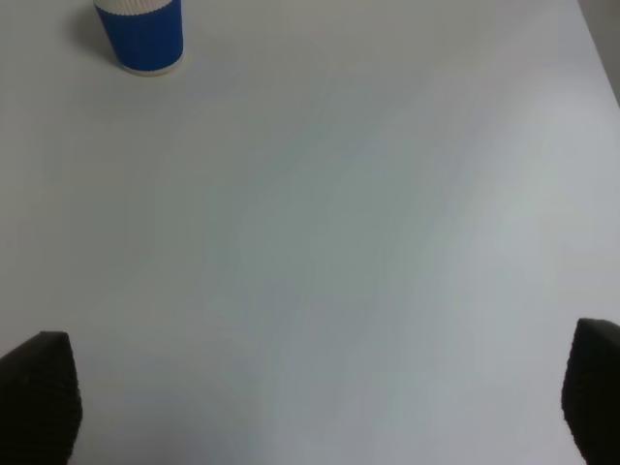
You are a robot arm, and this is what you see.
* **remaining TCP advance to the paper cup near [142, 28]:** 0.409 m.
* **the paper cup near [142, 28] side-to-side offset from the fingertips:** Left: 0.137 m.
